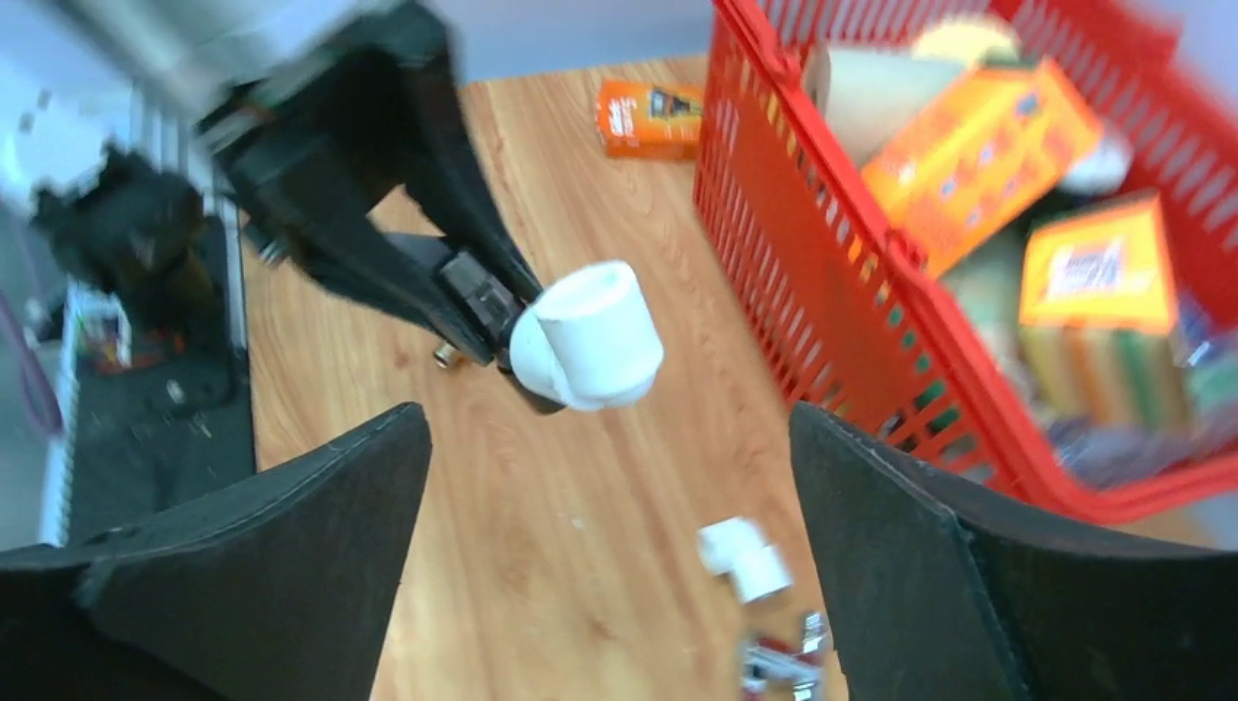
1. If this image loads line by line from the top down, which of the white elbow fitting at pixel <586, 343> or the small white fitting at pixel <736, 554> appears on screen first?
the white elbow fitting
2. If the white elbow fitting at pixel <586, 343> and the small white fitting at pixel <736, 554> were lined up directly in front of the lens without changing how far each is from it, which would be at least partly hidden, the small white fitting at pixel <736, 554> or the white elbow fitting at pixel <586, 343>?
the small white fitting
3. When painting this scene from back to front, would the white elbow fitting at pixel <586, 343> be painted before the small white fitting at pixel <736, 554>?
no
